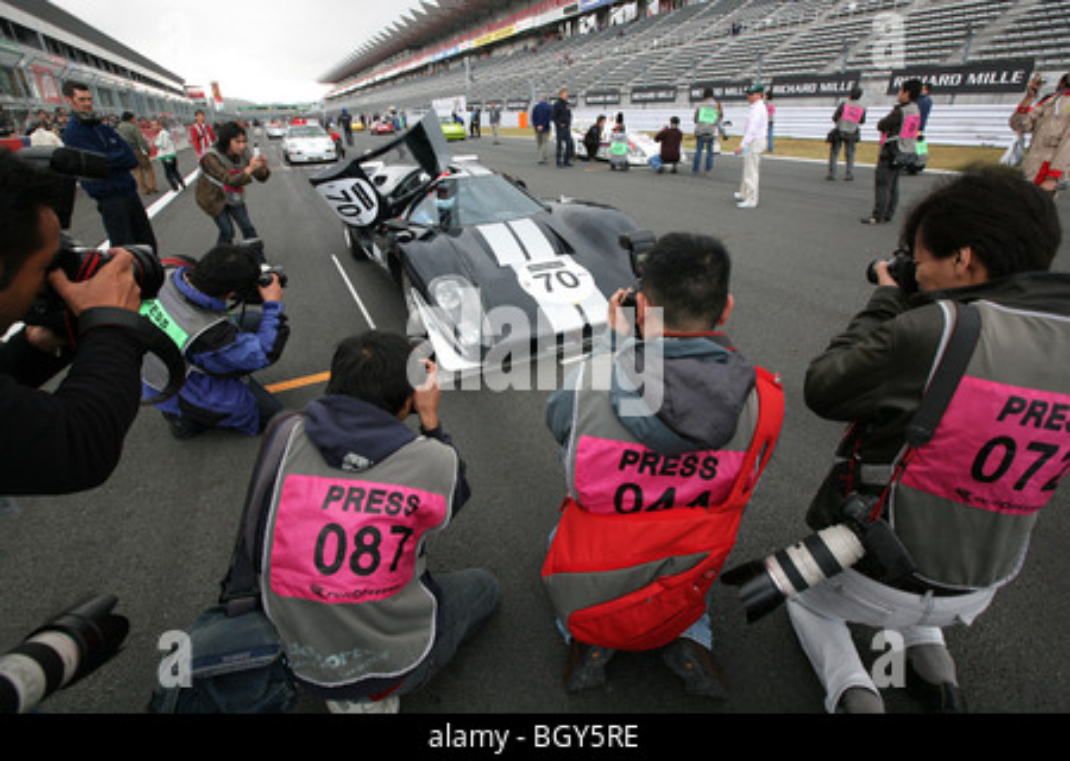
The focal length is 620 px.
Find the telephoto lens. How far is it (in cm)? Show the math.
Pixel: (823, 557)
Opposite edges: (740, 590), (892, 531)
Span in the image = √((892 - 740)² + (590 - 531)²) = 163 px
Actual span ≈ 24.8 cm
Distance = focal length · actual span / span in the image = 620 · 24.8 / 163 = 94.3 cm
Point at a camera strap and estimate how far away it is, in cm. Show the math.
Pixel: (938, 386)
Opposite edges: (876, 517), (973, 307)
Span in the image = √((973 - 876)² + (517 - 307)²) = 231 px
Actual span ≈ 32.6 cm
Distance = focal length · actual span / span in the image = 620 · 32.6 / 231 = 87.5 cm
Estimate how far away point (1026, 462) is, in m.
0.895
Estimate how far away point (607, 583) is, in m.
1.070
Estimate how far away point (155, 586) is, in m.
1.416
